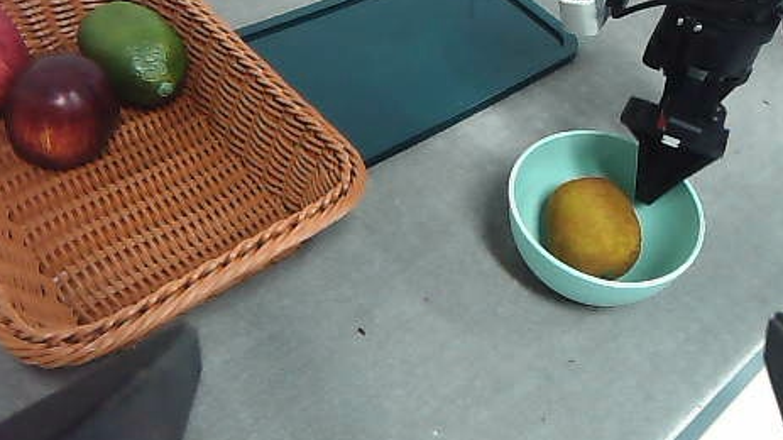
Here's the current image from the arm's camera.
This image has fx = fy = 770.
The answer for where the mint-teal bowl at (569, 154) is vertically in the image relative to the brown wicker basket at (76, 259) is up.
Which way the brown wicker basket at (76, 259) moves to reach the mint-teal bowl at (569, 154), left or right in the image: right.
